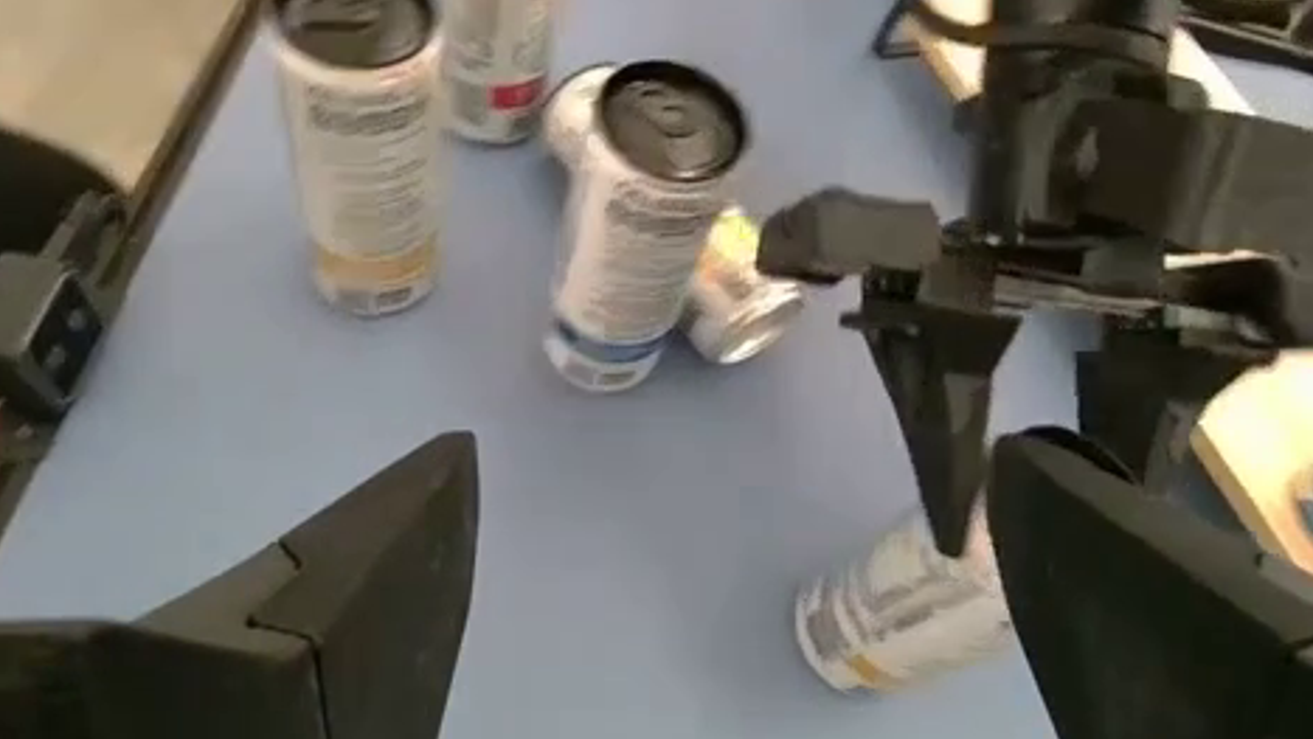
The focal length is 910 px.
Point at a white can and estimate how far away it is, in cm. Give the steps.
Pixel: (659, 158)
Edge pixels: (569, 202), (701, 251)
Size in pixels = √((701 - 569)² + (251 - 202)²) = 141 px
Real size ≈ 5.0 cm
Depth = focal length · real size / size in pixels = 910 · 5.0 / 141 = 32.3 cm
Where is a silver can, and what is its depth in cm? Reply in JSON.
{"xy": [740, 313], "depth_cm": 39.9}
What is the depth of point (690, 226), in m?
0.315
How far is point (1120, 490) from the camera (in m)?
0.088
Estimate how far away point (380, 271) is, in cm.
38.2
